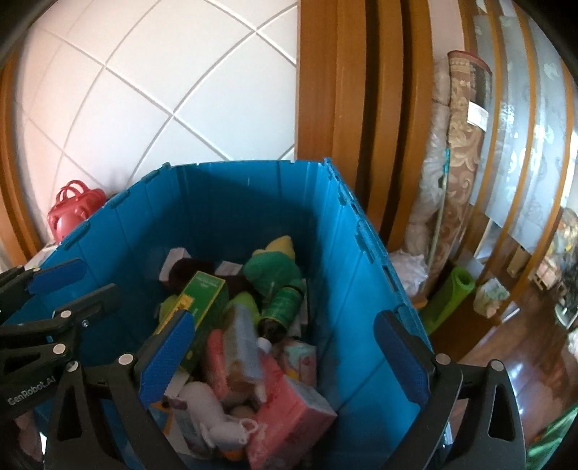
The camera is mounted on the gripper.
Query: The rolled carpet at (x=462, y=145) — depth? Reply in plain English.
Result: Depth: 63.2 cm.
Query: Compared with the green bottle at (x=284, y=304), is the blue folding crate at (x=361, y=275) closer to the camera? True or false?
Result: True
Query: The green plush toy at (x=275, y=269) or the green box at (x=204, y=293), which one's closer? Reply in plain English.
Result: The green box, by the look of it.
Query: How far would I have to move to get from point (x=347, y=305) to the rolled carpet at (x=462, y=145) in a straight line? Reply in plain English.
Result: Somewhere around 90.9 cm.
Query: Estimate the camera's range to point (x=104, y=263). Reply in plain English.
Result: Somewhere near 27.4 cm.
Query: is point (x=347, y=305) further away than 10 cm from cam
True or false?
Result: True
